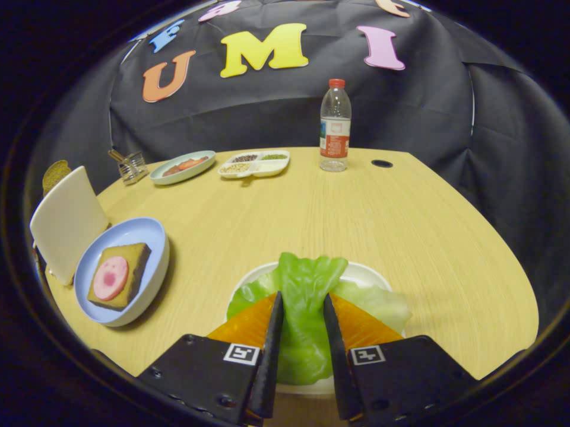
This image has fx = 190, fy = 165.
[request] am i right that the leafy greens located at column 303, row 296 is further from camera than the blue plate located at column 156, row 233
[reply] Nope.
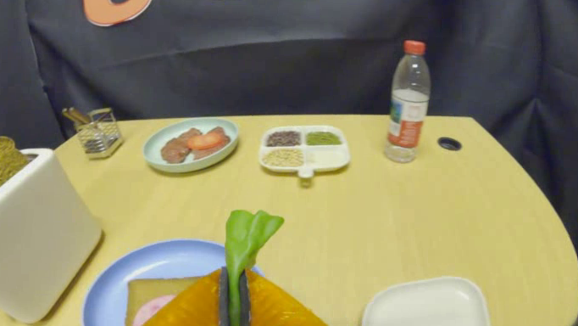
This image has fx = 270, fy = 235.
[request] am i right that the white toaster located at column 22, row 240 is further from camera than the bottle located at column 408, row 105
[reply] Nope.
